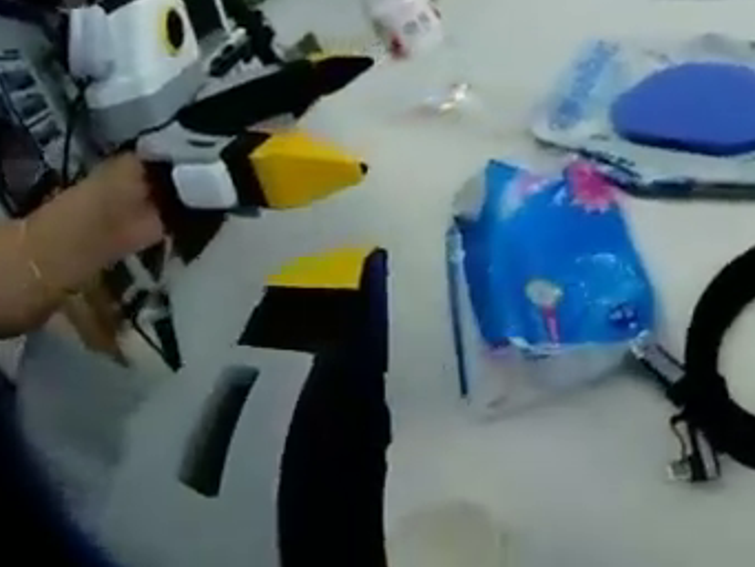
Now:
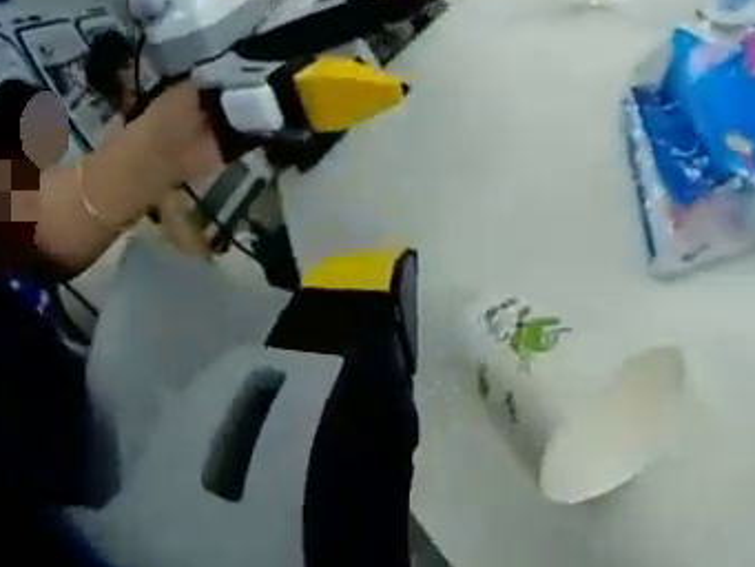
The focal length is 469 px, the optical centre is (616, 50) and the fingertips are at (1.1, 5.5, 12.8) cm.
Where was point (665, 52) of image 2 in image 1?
[480, 183]
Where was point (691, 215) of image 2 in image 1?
[497, 360]
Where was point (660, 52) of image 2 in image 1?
[476, 182]
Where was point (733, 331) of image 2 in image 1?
[539, 479]
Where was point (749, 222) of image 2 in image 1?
[550, 376]
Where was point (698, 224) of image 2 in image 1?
[503, 371]
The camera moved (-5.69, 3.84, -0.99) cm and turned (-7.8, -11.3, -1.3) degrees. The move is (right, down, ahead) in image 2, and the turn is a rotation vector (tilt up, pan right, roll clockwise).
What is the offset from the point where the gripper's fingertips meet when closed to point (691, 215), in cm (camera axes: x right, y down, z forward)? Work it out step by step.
In image 1: (497, 360)
Lens distortion: too large to triangulate
Depth by eye ≈ 18.6 cm
Right of the camera ≈ 3.2 cm
Down from the camera ≈ 6.9 cm
Offset = (right, down, depth) - fingertips = (3.2, 6.9, 18.6) - (1.1, 5.5, 12.8) = (2.1, 1.4, 5.8) cm
Between the fingers? no
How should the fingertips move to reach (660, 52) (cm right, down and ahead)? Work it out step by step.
In image 1: (476, 182)
Lens distortion: too large to triangulate
Depth by eye ≈ 28.7 cm
Right of the camera = (x - centre x) * depth / focal length = (660 - 616) * 28.7 / 469 = 2.7 cm
Down from the camera = (y - centre y) * depth / focal length = (52 - 50) * 28.7 / 469 = 0.1 cm
Offset = (right, down, depth) - fingertips = (2.7, 0.1, 28.7) - (1.1, 5.5, 12.8) = (1.6, -5.4, 15.9) cm
Between the fingers? no
